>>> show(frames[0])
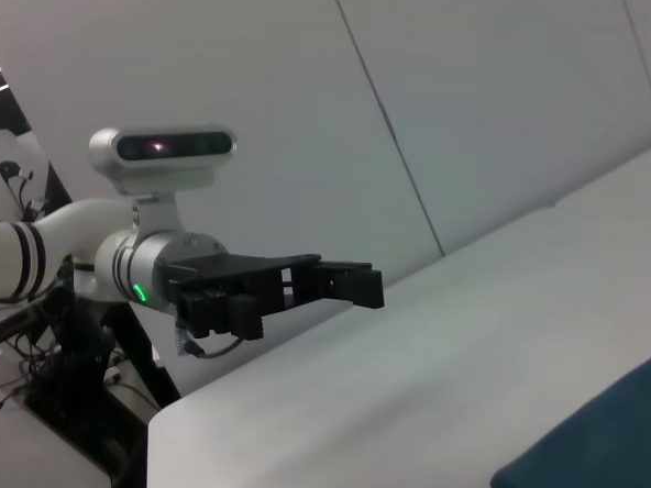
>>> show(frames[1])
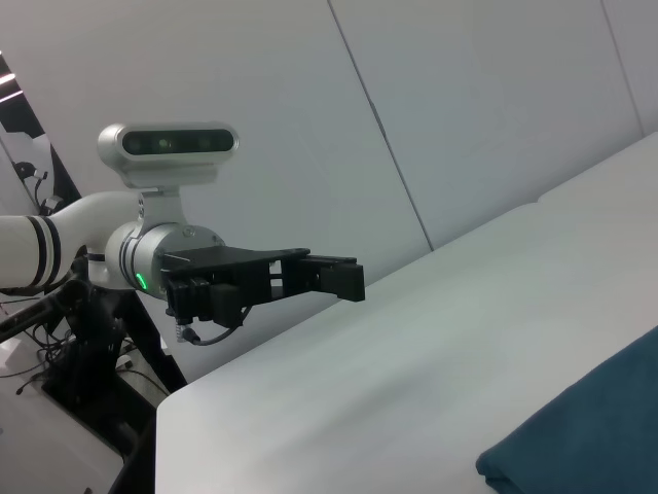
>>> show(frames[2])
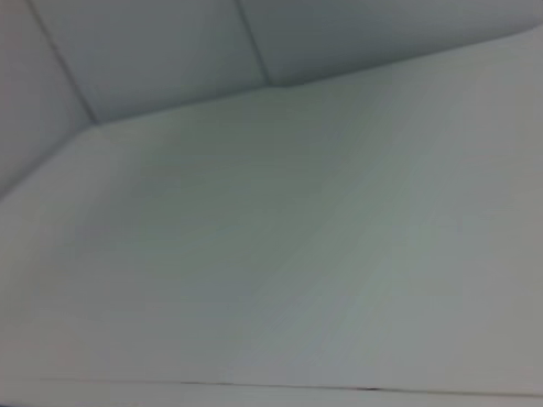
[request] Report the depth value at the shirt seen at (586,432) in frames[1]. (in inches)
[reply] 15.9 inches
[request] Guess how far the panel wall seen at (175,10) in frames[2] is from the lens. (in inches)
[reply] 39.1 inches
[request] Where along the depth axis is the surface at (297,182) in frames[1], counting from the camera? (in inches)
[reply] 34.1 inches
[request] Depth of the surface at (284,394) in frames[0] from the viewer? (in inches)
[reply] 28.0 inches
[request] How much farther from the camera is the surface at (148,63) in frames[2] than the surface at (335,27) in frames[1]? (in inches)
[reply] 9.1 inches
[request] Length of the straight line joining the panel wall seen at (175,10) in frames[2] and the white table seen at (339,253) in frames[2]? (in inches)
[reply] 23.0 inches
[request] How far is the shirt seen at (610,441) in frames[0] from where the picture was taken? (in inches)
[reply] 16.0 inches
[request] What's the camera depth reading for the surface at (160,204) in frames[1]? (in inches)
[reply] 18.8 inches
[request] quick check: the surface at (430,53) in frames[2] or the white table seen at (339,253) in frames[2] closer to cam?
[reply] the white table seen at (339,253) in frames[2]
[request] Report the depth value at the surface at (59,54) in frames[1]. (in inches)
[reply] 30.1 inches
